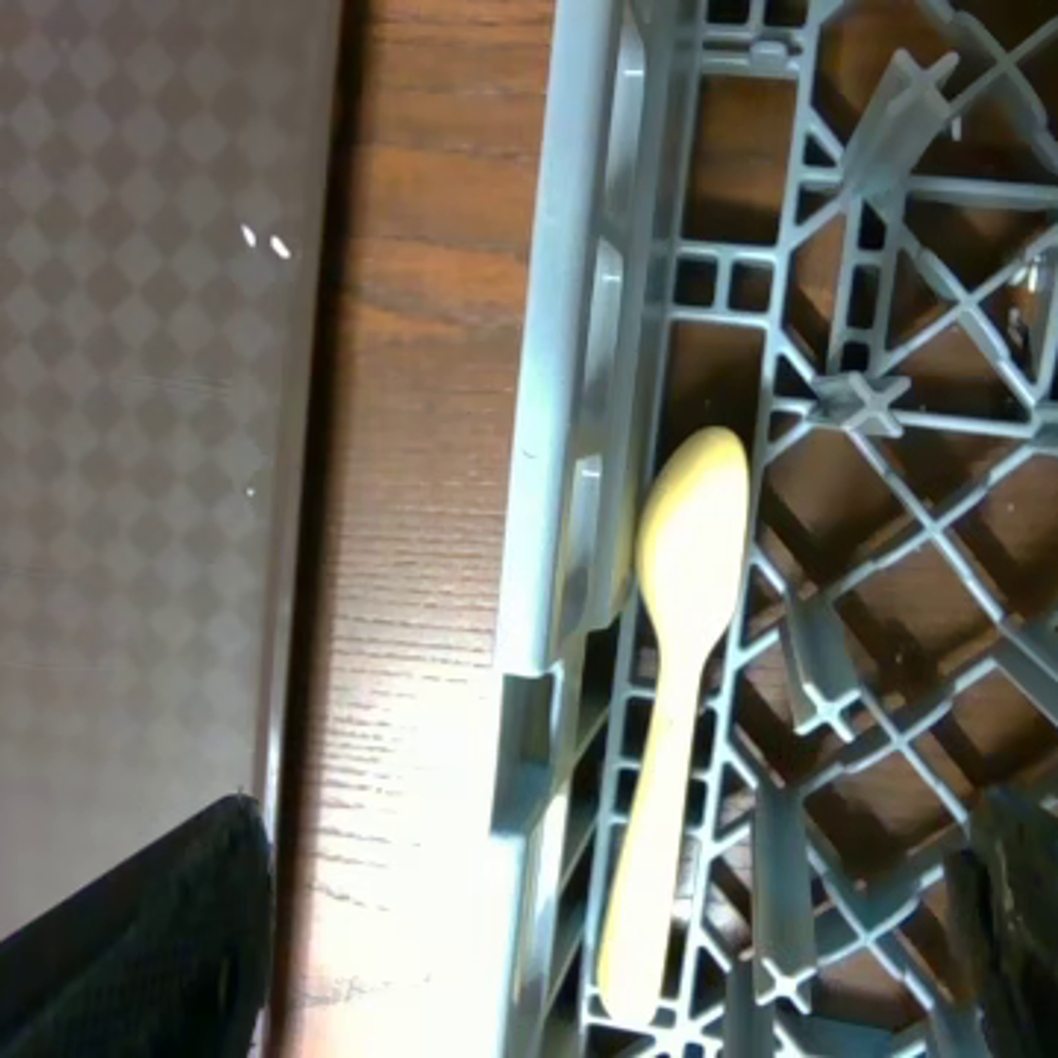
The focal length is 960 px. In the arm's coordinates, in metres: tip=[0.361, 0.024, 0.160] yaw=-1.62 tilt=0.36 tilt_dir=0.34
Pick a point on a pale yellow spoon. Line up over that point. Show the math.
Pale yellow spoon: at (689, 559)
Spot straight below the gripper: (681, 622)
Offset right in the image ≈ 0.002 m
Offset up in the image ≈ 0.015 m
Image right, in the arm's axes = (cos(yaw), sin(yaw)) = (cos(-1.62), sin(-1.62)) = (-0.049, -0.999)
Image up, in the arm's axes = (-sin(yaw), cos(yaw)) = (0.999, -0.049)
Move = offset right × image right + offset up × image up = 0.002 × (-0.049, -0.999) + 0.015 × (0.999, -0.049) = (0.015, -0.003) m
New position = tip + move = (0.361, 0.024) + (0.015, -0.003) = (0.376, 0.021) m
Distance to move = √(0.015² + (-0.003)²) = 0.015 m
Lined up before the move (within 0.02 m)? 0.015 < 0.02, so yes
